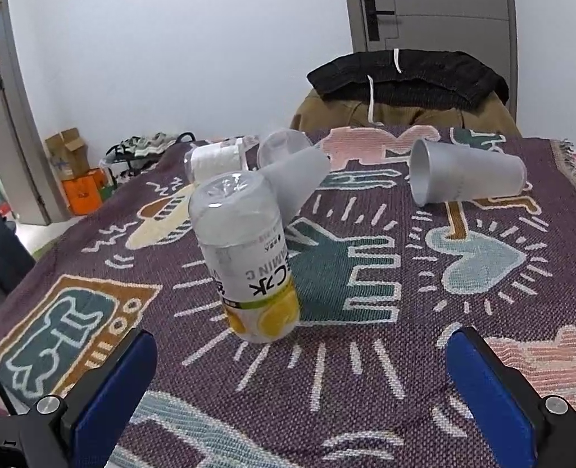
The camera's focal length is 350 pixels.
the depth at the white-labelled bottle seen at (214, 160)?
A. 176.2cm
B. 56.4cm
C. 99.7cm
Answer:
B.
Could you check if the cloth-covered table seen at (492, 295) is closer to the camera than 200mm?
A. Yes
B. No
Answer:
B.
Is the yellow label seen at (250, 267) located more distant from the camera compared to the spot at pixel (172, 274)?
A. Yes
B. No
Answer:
B.
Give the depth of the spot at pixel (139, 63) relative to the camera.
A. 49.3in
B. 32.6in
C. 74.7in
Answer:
C.
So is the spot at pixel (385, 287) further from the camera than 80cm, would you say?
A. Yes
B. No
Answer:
B.
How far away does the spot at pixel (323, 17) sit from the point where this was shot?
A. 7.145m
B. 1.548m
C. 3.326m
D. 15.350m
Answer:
B.
